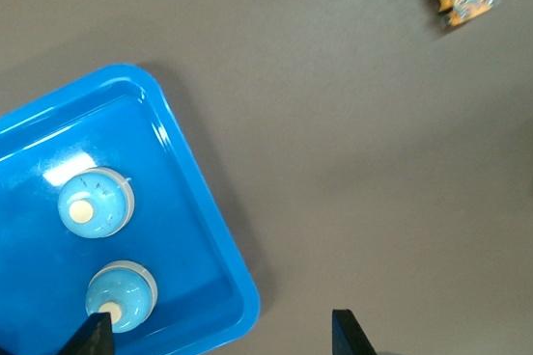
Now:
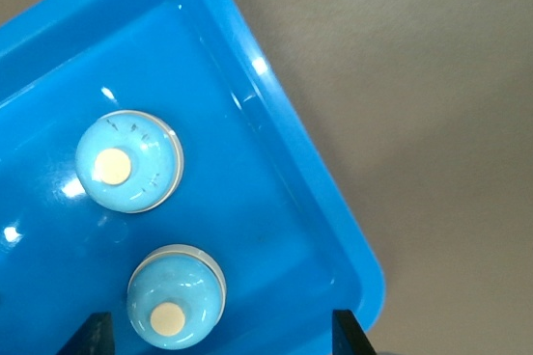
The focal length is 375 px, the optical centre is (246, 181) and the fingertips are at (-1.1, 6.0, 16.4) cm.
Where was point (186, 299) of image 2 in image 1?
[124, 300]
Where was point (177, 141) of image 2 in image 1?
[129, 188]
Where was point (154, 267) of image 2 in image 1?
[106, 276]
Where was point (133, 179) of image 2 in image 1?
[94, 220]
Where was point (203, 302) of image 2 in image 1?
[136, 303]
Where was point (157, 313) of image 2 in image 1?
[104, 307]
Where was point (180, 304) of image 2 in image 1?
[119, 303]
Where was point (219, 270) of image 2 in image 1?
[153, 281]
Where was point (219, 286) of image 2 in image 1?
[150, 292]
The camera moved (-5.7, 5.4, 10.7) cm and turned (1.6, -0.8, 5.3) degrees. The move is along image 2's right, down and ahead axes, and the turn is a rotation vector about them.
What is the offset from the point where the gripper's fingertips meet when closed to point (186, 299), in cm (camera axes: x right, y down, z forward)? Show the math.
In image 1: (124, 300)
Lens distortion: small
Corrected for the turn = (124, 300) rotated by (-1.6, 0.8, -5.3) degrees = (141, 322)
Shift in x = 141 - 186 = -45 px
Pixels from centre = 141 - 246 = -105 px
Depth = (focal length * move right - pixels from centre * move ahead) / shift = (375 * (-5.7) - (-105) * 10.7) / (-45) = (-2137.5 - (-1123.5)) / (-45) = -1014 / (-45) = 22.5 cm
Right of the camera = (x - centre x) * depth / focal length = (186 - 246) * 22.5 / 375 = -3.6 cm
Down from the camera = (y - centre y) * depth / focal length = (299 - 181) * 22.5 / 375 = 7.1 cm
From the fingertips = (right, down, depth) - fingertips = (-3.6, 7.1, 22.5) - (-1.1, 6.0, 16.4) = (-2.5, 1.1, 6.1) cm
Is that point where the fingertips would close? no
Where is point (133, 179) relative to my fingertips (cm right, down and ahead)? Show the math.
In image 1: (94, 220)
Lens distortion: small
Corrected for the turn = (94, 220) rotated by (-1.6, 0.8, -5.3) degrees = (104, 244)
Shift in y = 244 - 179 = 65 px
Pixels from centre = 244 - 181 = 63 px
Depth = (focal length * move down - pixels from centre * move ahead) / shift = (375 * 5.4 - 63 * 10.7) / 65 = (2025 - 674.1) / 65 = 1350.9 / 65 = 20.8 cm
Right of the camera = (x - centre x) * depth / focal length = (133 - 246) * 20.8 / 375 = -6.3 cm
Down from the camera = (y - centre y) * depth / focal length = (179 - 181) * 20.8 / 375 = -0.1 cm
From the fingertips = (right, down, depth) - fingertips = (-6.3, -0.1, 20.8) - (-1.1, 6.0, 16.4) = (-5.2, -6.1, 4.4) cm
Is that point where the fingertips would close? no
